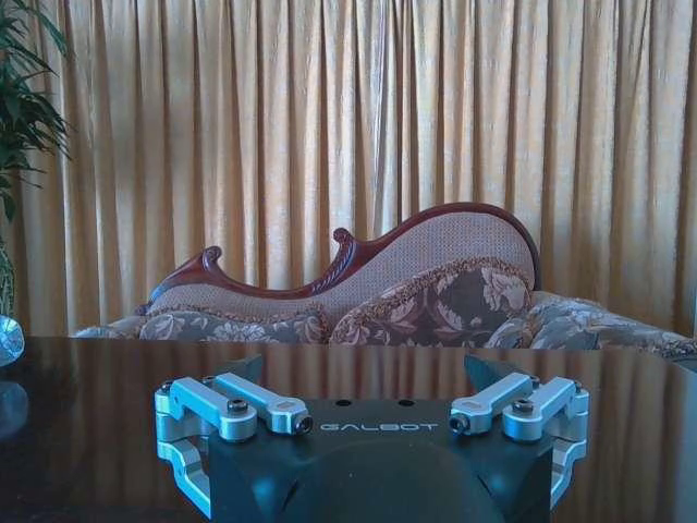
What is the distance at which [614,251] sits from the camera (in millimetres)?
2236

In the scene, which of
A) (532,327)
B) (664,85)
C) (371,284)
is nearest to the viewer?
(532,327)

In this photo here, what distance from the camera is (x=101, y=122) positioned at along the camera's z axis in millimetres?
2356

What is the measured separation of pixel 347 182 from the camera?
7.429 ft

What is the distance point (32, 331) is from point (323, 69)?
7.294 ft

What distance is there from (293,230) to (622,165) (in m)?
1.775

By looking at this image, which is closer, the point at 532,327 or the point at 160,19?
the point at 532,327

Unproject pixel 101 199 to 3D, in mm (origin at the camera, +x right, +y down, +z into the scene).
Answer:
(-1363, -363, 2388)

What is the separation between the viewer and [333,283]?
5.899 feet

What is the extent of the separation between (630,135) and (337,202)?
5.162 ft

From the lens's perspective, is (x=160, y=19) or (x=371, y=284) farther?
(x=160, y=19)

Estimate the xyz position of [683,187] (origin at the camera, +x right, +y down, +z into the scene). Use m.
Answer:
(1.745, -0.392, 2.165)

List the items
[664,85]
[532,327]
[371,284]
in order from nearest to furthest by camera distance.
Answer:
[532,327] → [371,284] → [664,85]

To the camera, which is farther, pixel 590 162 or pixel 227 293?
pixel 590 162

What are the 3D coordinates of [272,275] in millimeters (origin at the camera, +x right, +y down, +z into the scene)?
(-390, 60, 2363)

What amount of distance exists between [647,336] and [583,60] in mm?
1821

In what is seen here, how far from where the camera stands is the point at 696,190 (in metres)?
2.154

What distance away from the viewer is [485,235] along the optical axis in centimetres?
169.2

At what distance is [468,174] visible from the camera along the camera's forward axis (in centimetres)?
227.9

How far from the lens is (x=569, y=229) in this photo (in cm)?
225.8

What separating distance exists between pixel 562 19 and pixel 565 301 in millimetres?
1636

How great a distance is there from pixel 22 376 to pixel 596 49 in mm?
2693

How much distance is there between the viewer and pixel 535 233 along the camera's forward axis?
2.258 m
